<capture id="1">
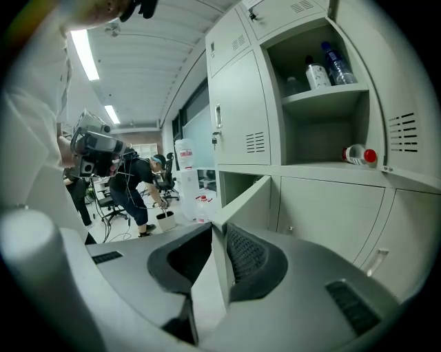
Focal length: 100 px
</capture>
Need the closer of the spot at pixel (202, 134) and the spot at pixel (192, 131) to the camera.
The spot at pixel (202, 134).
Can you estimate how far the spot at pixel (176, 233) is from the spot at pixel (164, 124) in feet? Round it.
15 feet.
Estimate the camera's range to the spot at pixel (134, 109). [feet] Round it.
8 feet.
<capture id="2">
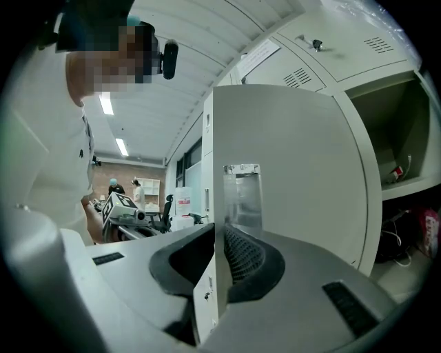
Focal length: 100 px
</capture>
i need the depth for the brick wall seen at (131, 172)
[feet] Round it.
12 feet.
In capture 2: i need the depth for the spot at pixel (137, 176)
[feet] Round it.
13 feet.
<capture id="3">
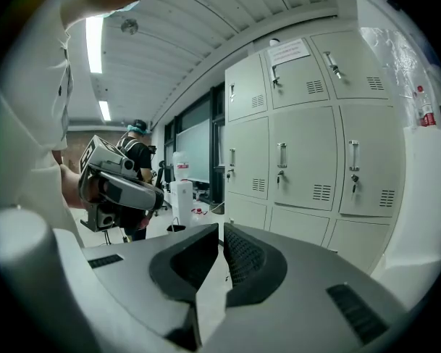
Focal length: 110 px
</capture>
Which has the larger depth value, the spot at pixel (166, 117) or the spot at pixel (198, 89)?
The spot at pixel (166, 117).
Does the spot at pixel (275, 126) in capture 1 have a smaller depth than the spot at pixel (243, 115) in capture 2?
Nope.
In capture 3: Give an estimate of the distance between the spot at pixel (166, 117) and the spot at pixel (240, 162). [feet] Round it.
12 feet.
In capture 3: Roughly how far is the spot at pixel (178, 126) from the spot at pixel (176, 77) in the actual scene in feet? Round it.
5 feet.
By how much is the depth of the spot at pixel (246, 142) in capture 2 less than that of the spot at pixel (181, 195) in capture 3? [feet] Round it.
5 feet.
